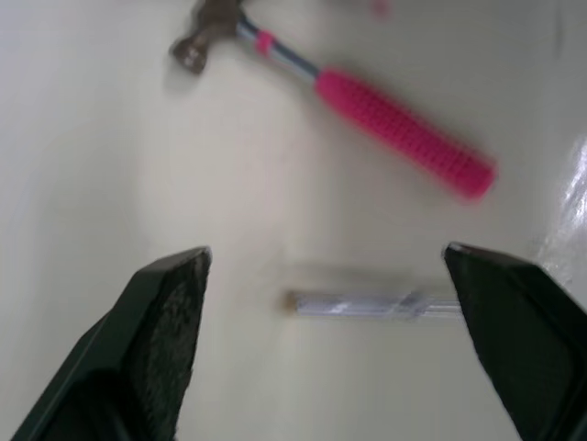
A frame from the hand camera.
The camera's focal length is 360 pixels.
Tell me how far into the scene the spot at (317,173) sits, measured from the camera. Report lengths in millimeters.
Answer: That's 179 mm.
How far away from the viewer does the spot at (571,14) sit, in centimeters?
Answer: I'd say 17.5 cm.
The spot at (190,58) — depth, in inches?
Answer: Its depth is about 7.3 in.
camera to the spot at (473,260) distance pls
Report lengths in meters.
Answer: That's 0.086 m.
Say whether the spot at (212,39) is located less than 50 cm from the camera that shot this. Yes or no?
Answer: yes
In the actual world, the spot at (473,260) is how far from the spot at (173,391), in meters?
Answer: About 0.072 m apart.
